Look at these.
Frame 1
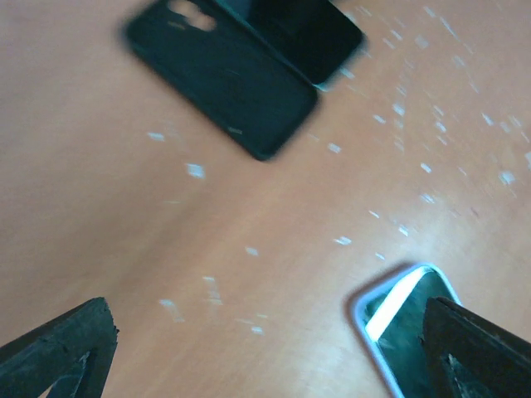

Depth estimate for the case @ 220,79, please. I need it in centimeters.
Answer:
24.8
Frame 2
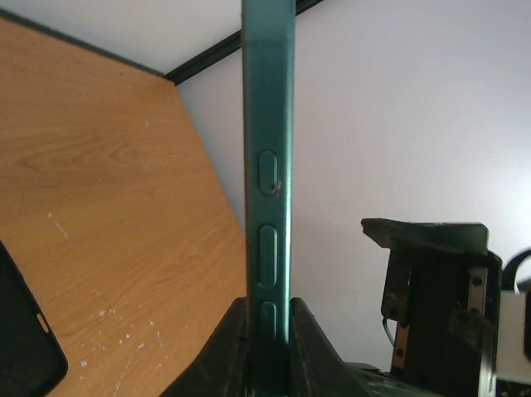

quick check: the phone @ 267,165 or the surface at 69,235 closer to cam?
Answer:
phone @ 267,165
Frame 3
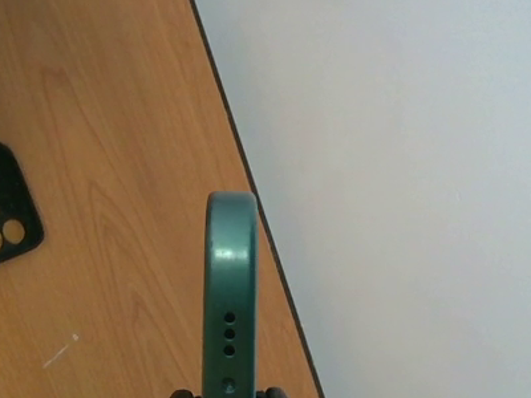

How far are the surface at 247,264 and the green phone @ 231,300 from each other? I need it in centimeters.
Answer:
0.6
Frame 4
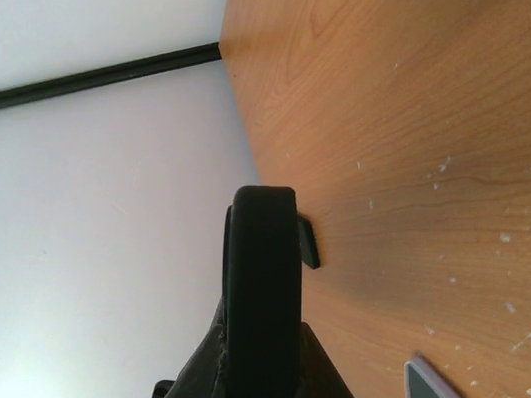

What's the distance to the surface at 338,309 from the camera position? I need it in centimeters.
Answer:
55.5
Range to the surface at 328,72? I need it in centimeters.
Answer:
38.2
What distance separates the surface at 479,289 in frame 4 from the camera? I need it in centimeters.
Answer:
26.3
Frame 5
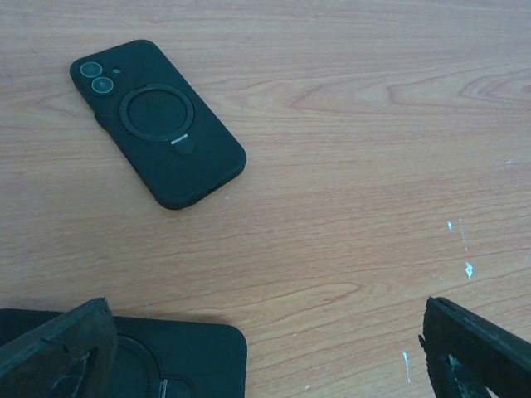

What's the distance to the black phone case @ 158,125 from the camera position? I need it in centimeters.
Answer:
24.6
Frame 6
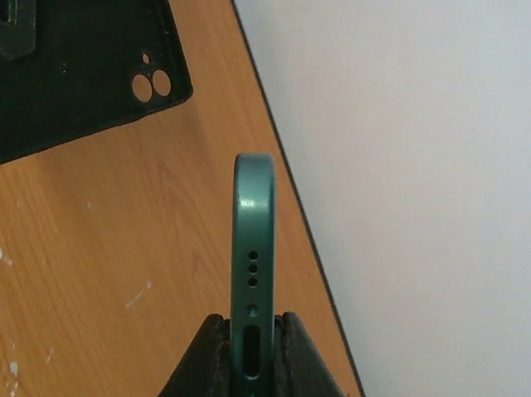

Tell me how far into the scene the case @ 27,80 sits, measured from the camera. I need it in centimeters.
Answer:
18.4
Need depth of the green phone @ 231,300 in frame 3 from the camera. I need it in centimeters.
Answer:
7.6
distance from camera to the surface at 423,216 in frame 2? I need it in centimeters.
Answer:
77.2
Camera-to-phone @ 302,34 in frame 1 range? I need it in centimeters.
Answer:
26.3
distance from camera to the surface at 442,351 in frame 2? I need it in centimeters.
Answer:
20.1
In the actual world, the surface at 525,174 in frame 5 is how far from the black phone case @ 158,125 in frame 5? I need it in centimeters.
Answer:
34.9
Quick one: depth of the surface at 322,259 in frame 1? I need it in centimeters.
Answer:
24.0
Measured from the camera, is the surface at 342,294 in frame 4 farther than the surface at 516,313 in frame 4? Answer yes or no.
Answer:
Yes.
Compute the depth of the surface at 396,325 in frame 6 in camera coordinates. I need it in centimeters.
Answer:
58.7
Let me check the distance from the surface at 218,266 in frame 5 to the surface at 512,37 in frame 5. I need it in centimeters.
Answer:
47.9
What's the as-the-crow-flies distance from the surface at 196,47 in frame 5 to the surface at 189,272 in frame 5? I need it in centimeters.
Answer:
21.0
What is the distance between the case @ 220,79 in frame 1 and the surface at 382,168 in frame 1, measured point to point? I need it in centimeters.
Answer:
14.6
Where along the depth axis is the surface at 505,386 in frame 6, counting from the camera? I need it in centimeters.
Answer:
52.6
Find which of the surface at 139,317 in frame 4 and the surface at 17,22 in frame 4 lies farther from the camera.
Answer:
surface at 139,317 in frame 4
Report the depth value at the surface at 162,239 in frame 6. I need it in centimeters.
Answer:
40.3
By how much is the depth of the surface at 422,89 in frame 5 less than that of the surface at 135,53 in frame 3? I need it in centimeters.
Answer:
12.4
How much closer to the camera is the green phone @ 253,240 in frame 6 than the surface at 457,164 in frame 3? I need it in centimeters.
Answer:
39.9
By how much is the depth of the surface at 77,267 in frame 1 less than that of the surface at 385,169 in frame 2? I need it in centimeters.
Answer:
56.3
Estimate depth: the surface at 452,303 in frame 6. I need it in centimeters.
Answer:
53.4
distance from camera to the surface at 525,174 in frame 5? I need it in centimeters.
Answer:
31.9
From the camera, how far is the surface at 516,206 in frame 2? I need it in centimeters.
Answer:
72.0
